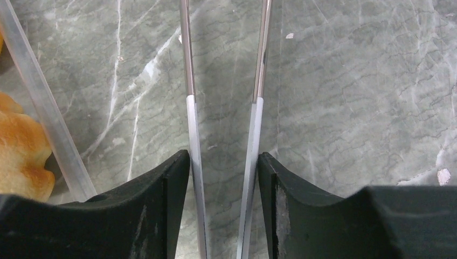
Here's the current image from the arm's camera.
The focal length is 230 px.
What is the fingertip distance to the croissant at <27, 181>? No need to be exact.
That's about 11 cm.
